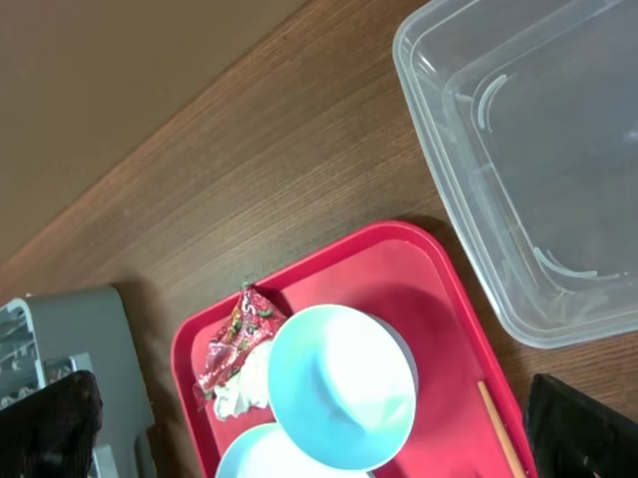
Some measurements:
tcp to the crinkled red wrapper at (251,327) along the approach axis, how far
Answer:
254 mm
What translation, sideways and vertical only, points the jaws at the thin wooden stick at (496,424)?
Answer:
right 126 mm, then down 175 mm
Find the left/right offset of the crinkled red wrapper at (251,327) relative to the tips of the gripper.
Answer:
left 56 mm
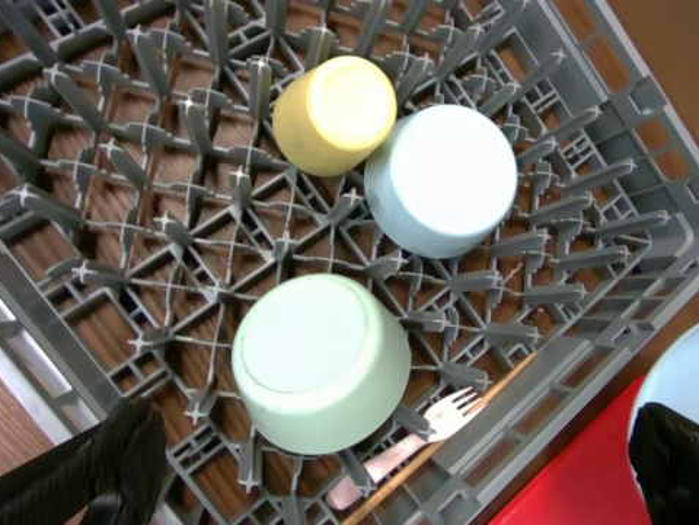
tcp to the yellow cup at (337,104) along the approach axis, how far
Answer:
228 mm
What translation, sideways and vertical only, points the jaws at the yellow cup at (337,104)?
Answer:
left 36 mm, then up 33 mm
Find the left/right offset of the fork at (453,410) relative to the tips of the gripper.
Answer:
right 42 mm
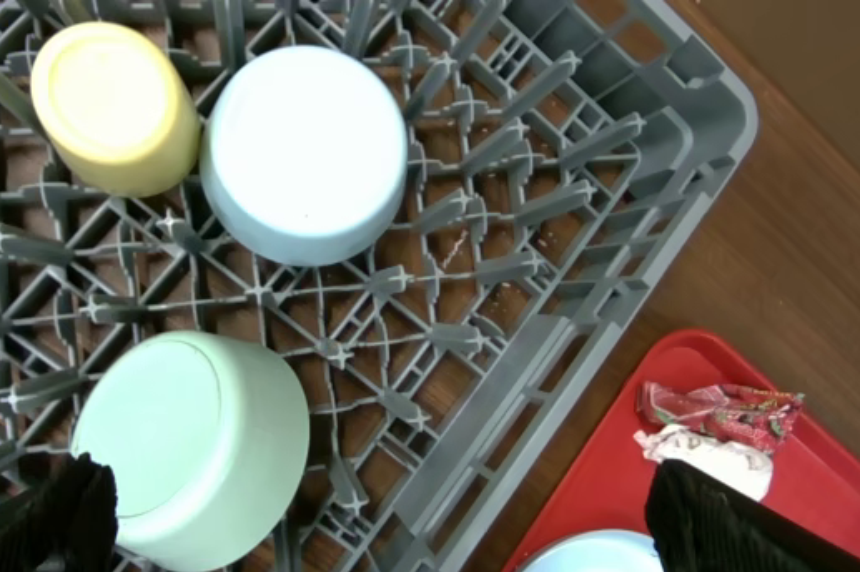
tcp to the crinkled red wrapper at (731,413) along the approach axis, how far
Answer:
255 mm
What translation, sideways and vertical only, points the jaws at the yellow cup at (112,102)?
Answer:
left 110 mm, then up 48 mm
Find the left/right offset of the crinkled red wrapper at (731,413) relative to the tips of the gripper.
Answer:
right 265 mm
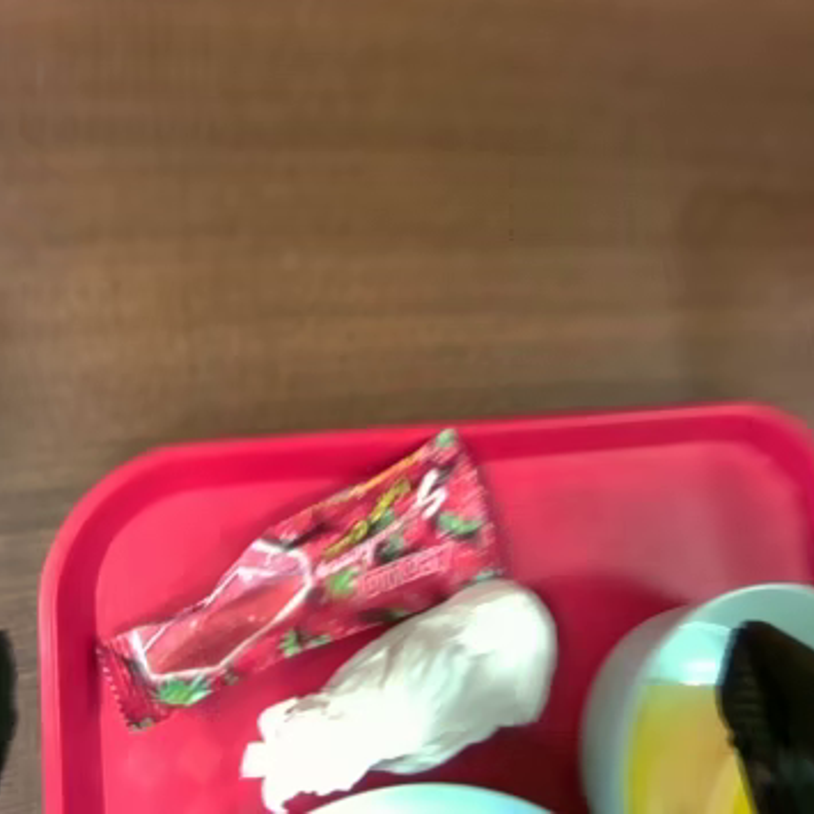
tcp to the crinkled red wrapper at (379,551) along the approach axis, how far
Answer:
130 mm
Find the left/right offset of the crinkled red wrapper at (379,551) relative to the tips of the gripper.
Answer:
right 4 mm
